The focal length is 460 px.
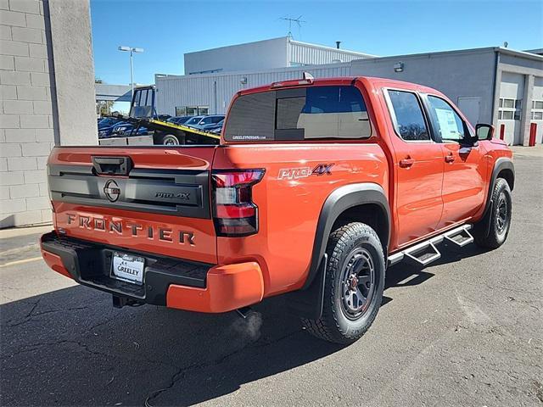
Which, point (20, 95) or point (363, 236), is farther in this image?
point (20, 95)

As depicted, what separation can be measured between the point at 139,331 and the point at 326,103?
101 inches

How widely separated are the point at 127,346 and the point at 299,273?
1550mm

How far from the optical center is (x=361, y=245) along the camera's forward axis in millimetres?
3494

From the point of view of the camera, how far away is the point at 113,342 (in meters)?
3.61

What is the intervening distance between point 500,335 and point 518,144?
2618 cm

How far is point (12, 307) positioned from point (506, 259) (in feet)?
18.2

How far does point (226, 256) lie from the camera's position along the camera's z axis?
8.70ft

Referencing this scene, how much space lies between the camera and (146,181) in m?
2.89

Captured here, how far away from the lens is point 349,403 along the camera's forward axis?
281 centimetres

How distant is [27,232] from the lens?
7.14 m

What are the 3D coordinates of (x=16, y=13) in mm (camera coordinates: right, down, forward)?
(-3949, -2937, 7105)

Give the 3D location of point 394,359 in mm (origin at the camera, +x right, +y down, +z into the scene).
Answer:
(884, 1128, 3307)

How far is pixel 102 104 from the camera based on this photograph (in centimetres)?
5928

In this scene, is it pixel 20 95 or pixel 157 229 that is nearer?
pixel 157 229

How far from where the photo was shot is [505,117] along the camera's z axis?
24688mm

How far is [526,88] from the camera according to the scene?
25.2 metres

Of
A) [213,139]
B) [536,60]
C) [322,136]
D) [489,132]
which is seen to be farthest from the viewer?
[536,60]

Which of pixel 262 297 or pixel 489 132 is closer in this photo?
pixel 262 297

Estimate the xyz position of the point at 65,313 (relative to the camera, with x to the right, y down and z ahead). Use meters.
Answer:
(-1.87, 1.00, 4.18)

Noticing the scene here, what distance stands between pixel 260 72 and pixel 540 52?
21.6 m

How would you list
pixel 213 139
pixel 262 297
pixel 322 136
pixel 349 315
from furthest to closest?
pixel 213 139 > pixel 322 136 > pixel 349 315 > pixel 262 297

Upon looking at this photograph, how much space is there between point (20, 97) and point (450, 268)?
6853 mm
